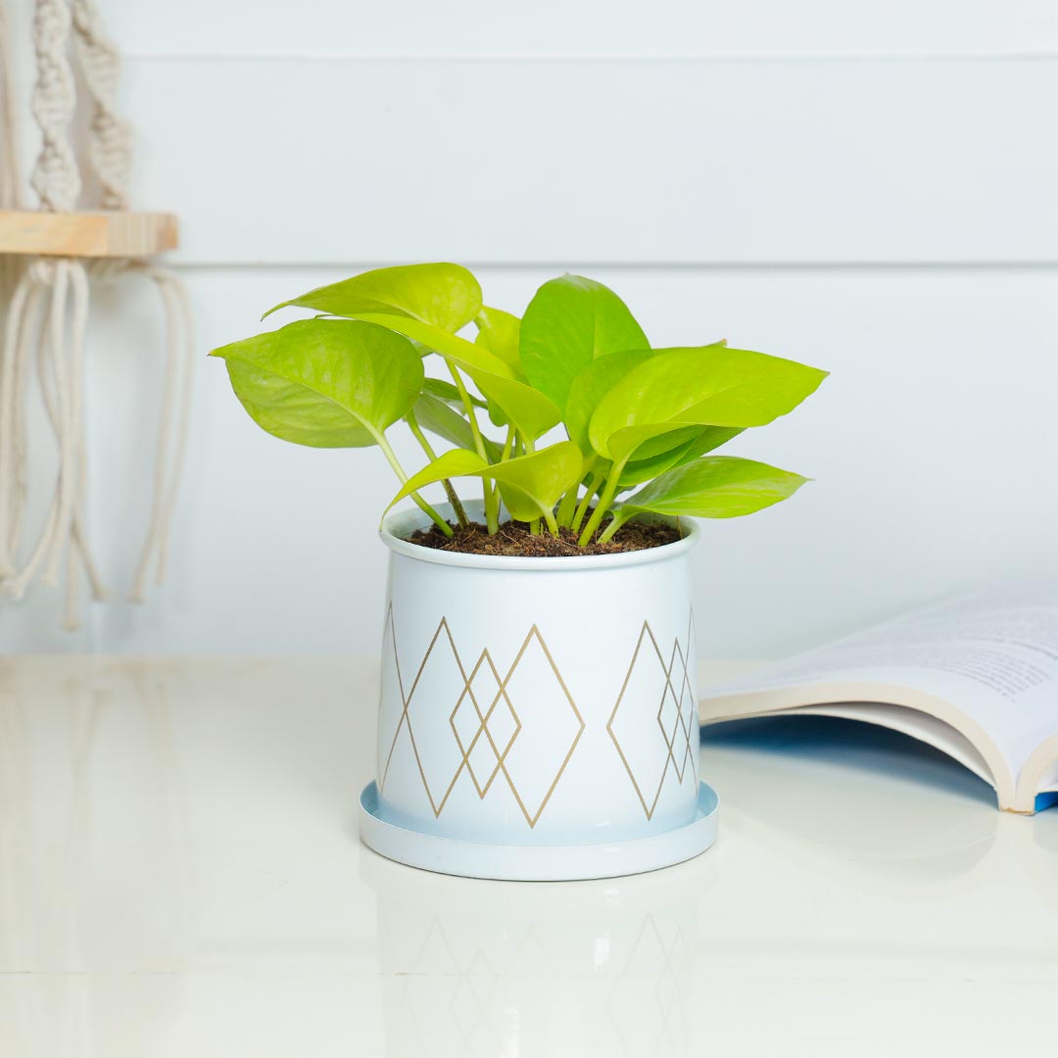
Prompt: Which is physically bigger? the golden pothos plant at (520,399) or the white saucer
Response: golden pothos plant

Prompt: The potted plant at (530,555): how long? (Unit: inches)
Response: 8

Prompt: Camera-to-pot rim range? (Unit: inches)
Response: 27

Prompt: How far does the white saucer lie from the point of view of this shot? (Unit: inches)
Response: 28

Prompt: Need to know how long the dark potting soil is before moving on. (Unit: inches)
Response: 4

